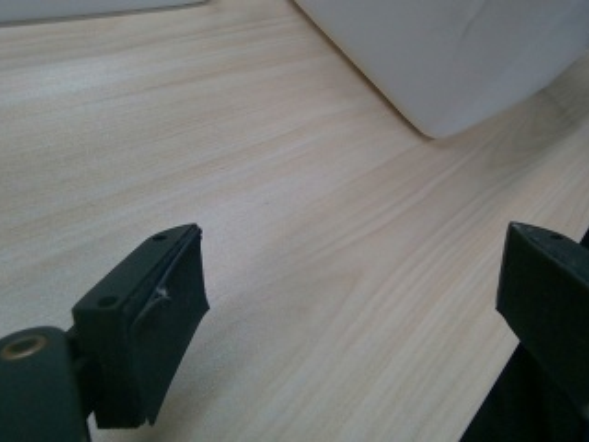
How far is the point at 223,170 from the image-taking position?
0.18 metres

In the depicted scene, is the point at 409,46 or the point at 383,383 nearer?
the point at 383,383

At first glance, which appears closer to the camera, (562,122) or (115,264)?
(115,264)

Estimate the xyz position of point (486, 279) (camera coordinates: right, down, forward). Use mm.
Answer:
(98, 29, 198)

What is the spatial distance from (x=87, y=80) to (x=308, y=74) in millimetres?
121

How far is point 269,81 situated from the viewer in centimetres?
22.6

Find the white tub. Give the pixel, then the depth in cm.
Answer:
[466, 56], 20.0 cm

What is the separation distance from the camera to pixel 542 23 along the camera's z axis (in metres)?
0.18

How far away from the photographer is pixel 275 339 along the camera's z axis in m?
0.15

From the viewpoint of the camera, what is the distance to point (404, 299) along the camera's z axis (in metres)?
0.17

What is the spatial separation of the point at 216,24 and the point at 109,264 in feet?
0.54

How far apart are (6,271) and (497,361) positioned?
0.19 m

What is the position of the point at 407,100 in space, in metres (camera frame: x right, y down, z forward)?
(0.068, -0.073, 0.237)

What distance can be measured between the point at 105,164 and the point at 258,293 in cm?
8.1

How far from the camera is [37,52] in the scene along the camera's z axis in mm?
181

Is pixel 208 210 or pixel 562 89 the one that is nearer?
pixel 208 210

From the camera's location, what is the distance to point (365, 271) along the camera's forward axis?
177mm

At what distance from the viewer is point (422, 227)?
0.666ft
